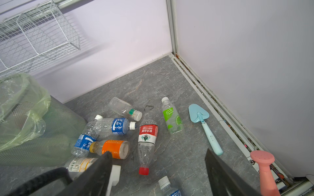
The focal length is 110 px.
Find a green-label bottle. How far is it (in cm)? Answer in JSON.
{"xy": [171, 119], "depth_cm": 40.9}
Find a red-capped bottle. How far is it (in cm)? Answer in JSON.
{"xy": [146, 141], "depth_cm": 38.1}
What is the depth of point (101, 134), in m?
0.50
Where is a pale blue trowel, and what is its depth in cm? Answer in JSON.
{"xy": [204, 127], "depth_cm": 39.7}
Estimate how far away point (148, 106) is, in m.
0.53
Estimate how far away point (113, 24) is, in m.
0.54
